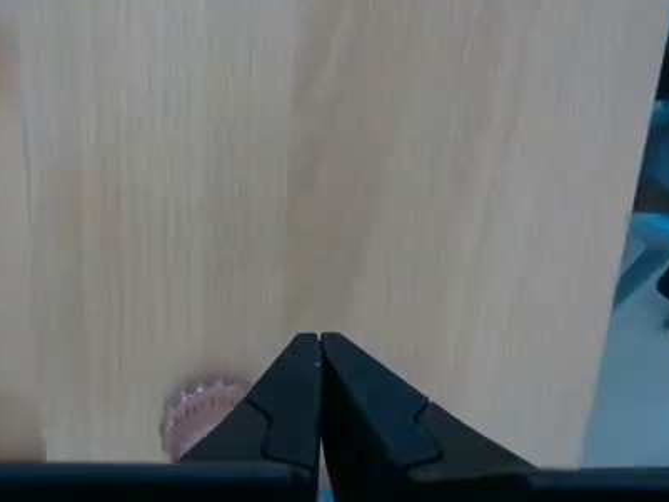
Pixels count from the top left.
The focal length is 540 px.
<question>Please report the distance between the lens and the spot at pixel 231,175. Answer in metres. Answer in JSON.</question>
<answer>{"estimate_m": 0.161}</answer>
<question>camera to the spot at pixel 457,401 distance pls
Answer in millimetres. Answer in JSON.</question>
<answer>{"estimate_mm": 200}</answer>
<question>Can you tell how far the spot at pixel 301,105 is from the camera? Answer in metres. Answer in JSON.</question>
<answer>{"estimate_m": 0.162}</answer>
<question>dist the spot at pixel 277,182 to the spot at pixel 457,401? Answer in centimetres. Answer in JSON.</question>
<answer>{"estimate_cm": 10.3}</answer>
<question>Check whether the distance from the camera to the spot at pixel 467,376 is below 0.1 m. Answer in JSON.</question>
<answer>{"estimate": false}</answer>
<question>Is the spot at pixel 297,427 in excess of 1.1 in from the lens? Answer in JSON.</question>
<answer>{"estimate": true}</answer>
